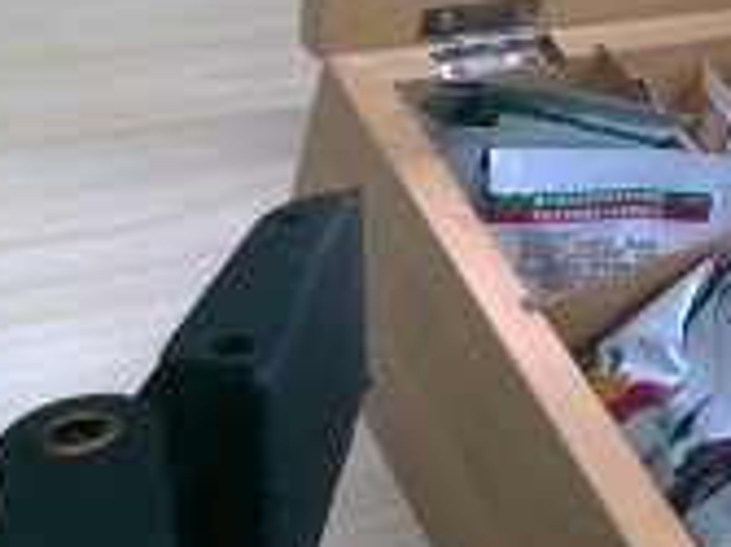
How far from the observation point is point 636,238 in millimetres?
219

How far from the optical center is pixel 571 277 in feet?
0.721

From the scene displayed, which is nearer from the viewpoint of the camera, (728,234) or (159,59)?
(728,234)

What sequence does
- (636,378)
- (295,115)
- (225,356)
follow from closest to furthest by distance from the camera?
1. (225,356)
2. (636,378)
3. (295,115)

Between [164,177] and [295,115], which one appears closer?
[164,177]

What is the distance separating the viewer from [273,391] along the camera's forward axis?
7.4cm

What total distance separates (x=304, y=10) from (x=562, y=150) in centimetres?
7.4

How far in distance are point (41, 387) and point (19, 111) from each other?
0.095 m

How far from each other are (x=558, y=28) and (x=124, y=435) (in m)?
0.215

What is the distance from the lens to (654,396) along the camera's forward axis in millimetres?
190

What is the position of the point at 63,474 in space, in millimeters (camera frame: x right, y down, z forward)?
(-19, 13, 67)

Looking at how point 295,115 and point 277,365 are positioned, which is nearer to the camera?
point 277,365

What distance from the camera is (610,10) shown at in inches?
10.37

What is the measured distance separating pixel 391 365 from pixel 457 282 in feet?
0.145

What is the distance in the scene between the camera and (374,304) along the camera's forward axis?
9.25 inches

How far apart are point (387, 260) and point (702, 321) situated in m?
0.073

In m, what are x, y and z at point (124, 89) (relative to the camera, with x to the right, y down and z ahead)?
(-0.074, -0.059, 0.312)

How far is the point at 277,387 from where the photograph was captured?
0.248 ft

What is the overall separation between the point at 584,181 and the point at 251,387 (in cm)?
15.0

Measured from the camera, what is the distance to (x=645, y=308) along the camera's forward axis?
0.212 metres

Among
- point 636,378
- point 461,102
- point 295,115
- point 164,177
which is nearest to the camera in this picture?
point 636,378

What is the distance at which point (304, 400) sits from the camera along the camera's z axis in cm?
8.3

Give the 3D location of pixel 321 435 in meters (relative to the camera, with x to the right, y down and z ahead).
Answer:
(-0.004, 0.015, 0.089)
